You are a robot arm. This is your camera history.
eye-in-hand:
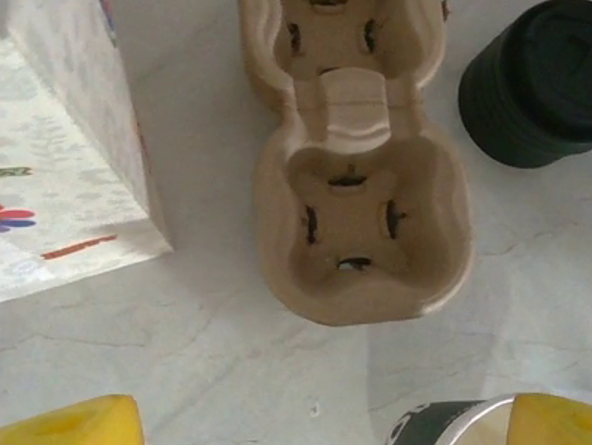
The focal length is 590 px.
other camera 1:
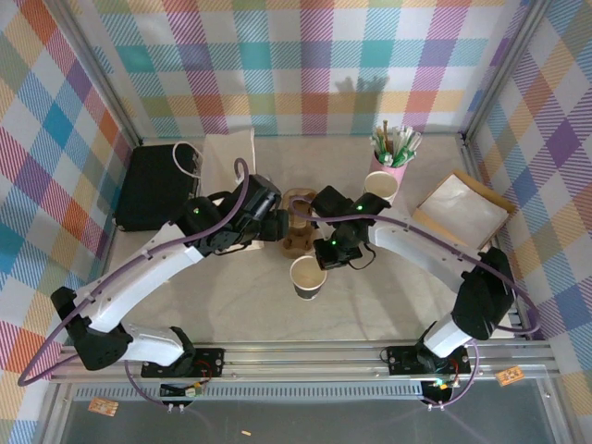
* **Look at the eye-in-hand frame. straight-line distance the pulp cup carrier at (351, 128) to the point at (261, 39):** 65 millimeters.
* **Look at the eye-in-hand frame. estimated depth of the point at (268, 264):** 280 millimeters.
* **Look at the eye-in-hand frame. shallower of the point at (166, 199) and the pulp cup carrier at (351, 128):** The pulp cup carrier at (351, 128).
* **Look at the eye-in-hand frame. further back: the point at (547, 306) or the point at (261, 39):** The point at (547, 306).
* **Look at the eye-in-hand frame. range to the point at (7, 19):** 88 millimeters.
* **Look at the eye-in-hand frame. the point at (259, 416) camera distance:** 340 millimeters.
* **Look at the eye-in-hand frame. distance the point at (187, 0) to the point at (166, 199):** 131 millimeters.
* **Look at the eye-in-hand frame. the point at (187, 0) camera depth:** 376 millimeters.
